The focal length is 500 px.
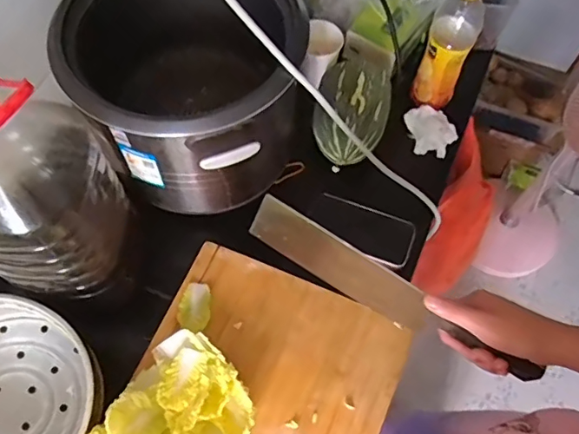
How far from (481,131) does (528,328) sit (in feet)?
3.677

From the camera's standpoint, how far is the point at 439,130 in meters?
0.760

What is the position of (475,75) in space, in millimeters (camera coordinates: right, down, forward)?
(306, -229, 858)

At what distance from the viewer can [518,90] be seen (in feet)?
4.726

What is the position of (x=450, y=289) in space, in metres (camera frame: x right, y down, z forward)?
(0.443, 0.202, 1.364)

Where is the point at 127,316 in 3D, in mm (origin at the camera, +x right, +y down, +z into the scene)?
(-245, 152, 749)

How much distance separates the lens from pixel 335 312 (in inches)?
25.18

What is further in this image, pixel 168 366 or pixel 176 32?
pixel 176 32

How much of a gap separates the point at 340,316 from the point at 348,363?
0.207 ft

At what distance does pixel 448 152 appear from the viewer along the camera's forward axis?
2.519 feet

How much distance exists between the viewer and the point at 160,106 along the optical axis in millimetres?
779

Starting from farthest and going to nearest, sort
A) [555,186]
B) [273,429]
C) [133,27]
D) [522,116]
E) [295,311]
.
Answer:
[555,186] > [522,116] > [133,27] > [295,311] > [273,429]

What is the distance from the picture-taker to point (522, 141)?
4.677ft

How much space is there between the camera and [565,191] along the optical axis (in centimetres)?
156.7

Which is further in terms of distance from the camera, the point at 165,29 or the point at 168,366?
the point at 165,29

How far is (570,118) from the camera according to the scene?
93.2cm

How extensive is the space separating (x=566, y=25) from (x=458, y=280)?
0.756 meters

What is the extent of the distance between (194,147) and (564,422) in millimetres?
452

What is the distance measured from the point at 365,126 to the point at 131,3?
1.107 feet

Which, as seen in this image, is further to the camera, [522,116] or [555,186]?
[555,186]

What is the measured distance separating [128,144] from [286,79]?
18.7cm

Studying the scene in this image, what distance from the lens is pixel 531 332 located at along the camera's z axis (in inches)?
16.98

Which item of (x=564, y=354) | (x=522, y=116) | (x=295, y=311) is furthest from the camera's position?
(x=522, y=116)
